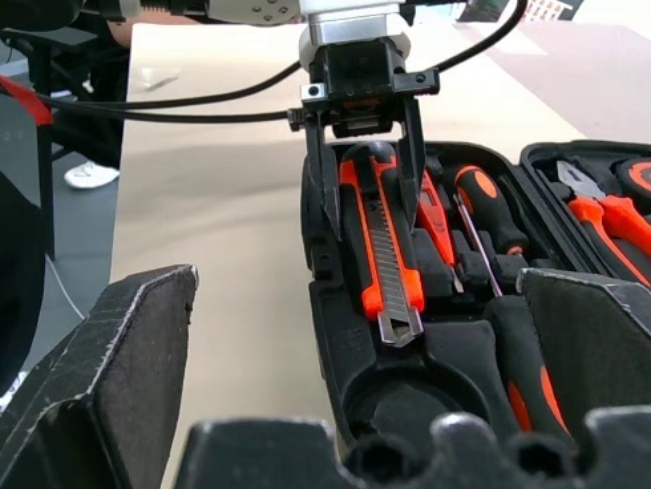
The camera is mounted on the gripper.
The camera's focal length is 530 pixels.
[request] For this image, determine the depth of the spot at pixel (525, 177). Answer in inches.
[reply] roughly 13.3in
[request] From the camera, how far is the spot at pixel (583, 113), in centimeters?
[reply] roughly 51.7cm
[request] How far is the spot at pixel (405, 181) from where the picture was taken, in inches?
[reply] roughly 10.9in
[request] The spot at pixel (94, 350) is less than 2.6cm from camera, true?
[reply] no
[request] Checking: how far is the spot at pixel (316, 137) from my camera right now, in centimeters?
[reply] roughly 27.7cm
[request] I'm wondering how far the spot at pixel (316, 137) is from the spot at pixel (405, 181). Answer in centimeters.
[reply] roughly 5.2cm
